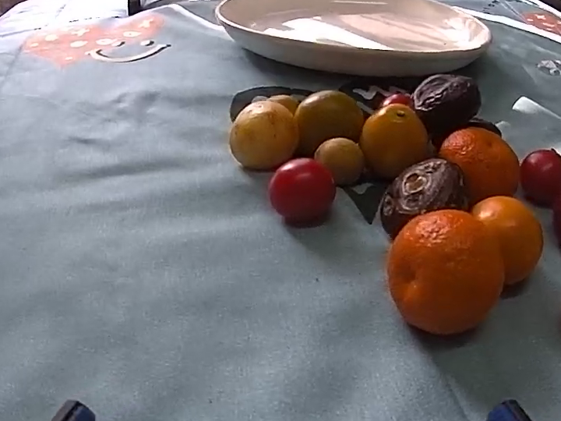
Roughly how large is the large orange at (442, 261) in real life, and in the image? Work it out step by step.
True size ≈ 4.4 cm
Endpoints: (434, 212), (456, 333)
Apparent size = √((456 − 434)² + (333 − 212)²) = 123 px
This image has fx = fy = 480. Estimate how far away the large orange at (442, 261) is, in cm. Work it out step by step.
Depth = focal length × true size ÷ apparent size = 480 × 4.4 ÷ 123 = 17.2 cm
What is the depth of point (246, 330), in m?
0.179
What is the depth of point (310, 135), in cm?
25.4
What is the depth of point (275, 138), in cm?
24.4
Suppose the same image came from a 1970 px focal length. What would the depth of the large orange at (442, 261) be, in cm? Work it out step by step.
Depth = focal length × true size ÷ apparent size = 1970 × 4.4 ÷ 123 = 70.5 cm
